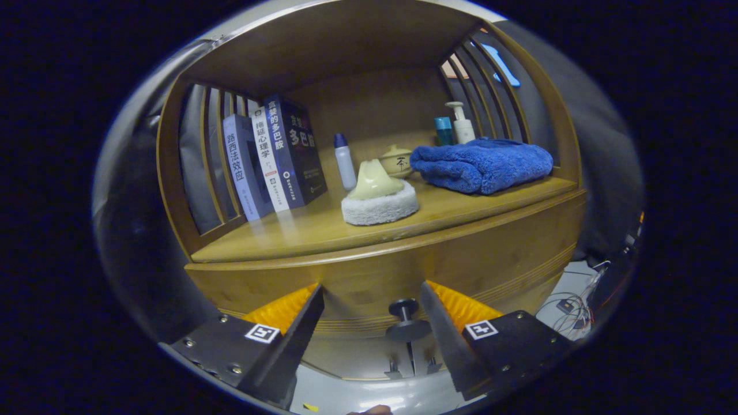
- dist the folded blue towel located at (x=482, y=164) to the cream handle located at (x=373, y=181): 10.9 cm.
- closer to camera (the countertop located at (x=300, y=230) vs the lidded ceramic jar located at (x=395, y=160)): The countertop.
- greater camera distance (the small white bottle located at (x=345, y=161), the cream handle located at (x=373, y=181)): The small white bottle.
- the dark round drawer knob located at (x=405, y=309) distance from lens: 13.8 cm.
